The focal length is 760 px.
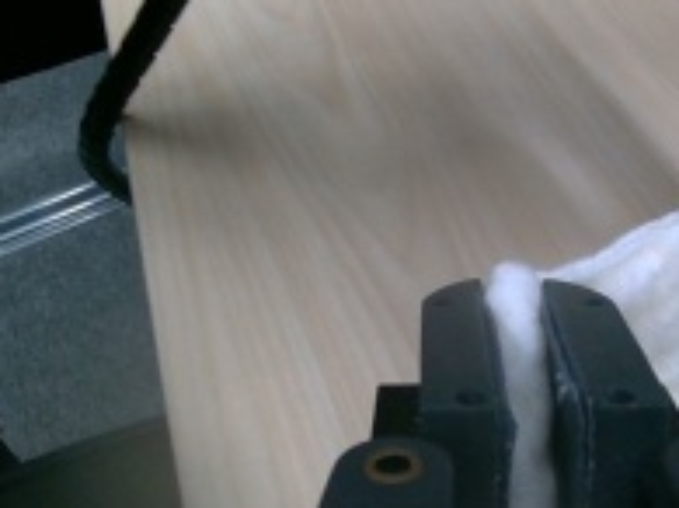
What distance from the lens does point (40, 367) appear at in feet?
3.621

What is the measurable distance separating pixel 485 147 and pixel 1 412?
1.007 meters

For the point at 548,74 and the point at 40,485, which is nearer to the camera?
the point at 548,74

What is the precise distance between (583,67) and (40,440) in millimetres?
961

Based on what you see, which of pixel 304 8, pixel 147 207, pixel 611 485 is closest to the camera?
pixel 611 485

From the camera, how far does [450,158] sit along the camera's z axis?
226 millimetres

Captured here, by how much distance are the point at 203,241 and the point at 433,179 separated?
2.75 inches

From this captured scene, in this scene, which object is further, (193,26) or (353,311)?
(193,26)

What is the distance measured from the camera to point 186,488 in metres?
0.180

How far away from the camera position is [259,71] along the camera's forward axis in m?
0.277

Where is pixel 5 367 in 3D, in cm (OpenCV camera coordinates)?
(-46.1, 16.0, 111.9)

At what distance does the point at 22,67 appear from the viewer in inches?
52.88

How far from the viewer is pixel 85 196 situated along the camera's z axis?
4.302ft

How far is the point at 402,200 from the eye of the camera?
0.220 metres

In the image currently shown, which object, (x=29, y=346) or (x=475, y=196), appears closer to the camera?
(x=475, y=196)

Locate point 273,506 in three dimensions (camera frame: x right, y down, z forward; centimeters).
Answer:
(-1.5, 5.7, 17.1)

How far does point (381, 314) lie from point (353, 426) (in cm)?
3.2

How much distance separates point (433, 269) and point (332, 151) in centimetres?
6.0

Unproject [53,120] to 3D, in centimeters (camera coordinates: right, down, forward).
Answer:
(-50.9, -24.0, 146.9)

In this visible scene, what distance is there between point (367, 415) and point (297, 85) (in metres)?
0.132

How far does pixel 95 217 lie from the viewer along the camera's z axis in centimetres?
127.4

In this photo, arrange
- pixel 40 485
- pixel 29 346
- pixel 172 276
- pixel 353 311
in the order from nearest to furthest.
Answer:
pixel 353 311 < pixel 172 276 < pixel 40 485 < pixel 29 346

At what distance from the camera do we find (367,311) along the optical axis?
0.650 feet
